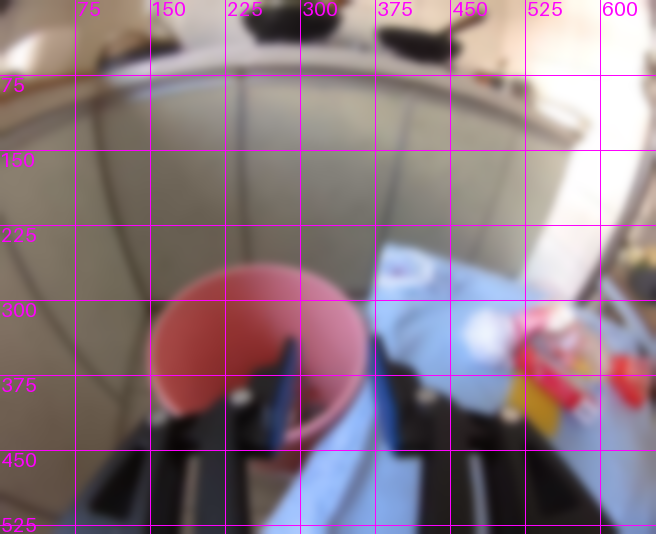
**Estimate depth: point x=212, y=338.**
About 34.0 centimetres

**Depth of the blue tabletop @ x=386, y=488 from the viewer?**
About 16.5 centimetres

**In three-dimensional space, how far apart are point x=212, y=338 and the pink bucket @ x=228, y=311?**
About 4.2 centimetres

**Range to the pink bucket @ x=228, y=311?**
About 35.1 centimetres

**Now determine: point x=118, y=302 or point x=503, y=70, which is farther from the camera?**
Point x=503, y=70

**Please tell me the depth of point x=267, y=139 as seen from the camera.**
About 59.6 centimetres

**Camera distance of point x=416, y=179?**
About 73.2 centimetres

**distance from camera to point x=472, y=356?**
About 27.4 centimetres

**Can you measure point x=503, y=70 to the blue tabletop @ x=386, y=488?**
About 148.7 centimetres

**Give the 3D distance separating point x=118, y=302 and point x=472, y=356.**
About 82.2 centimetres

